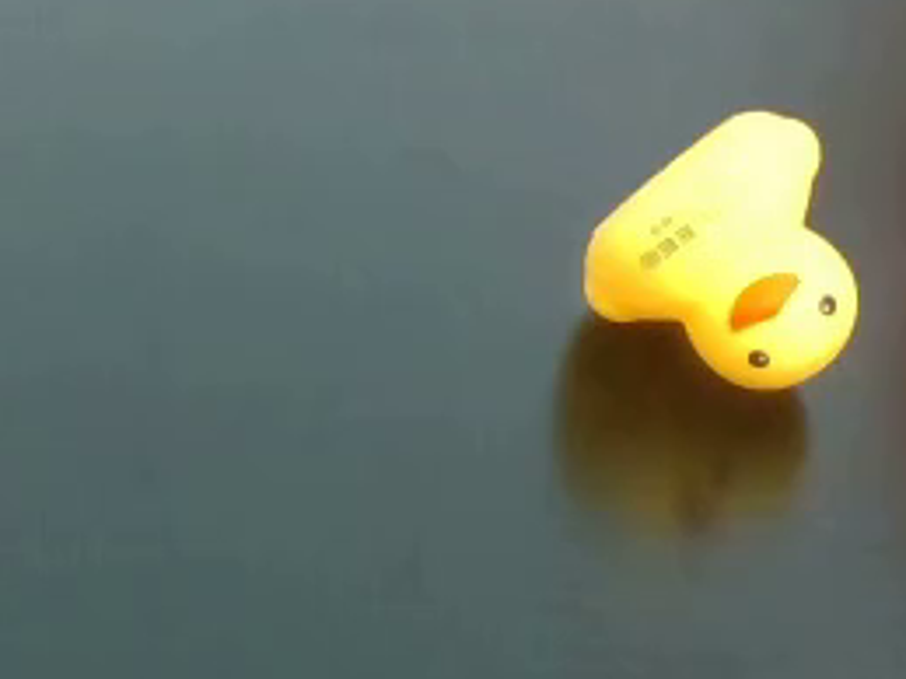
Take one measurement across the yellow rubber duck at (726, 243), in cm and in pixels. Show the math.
Physical size ≈ 4.6 cm
Edges: (659, 176), (837, 354)
Size in the image = √((837 - 659)² + (354 - 176)²) = 252 px
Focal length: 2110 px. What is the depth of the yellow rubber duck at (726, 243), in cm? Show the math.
Depth = focal length · physical size / size in the image = 2110 · 4.6 / 252 = 38.5 cm
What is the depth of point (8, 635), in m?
0.330
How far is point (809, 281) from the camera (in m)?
0.379
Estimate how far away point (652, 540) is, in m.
0.361
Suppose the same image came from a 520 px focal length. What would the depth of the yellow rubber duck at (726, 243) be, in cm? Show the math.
Depth = focal length · physical size / size in the image = 520 · 4.6 / 252 = 9.5 cm
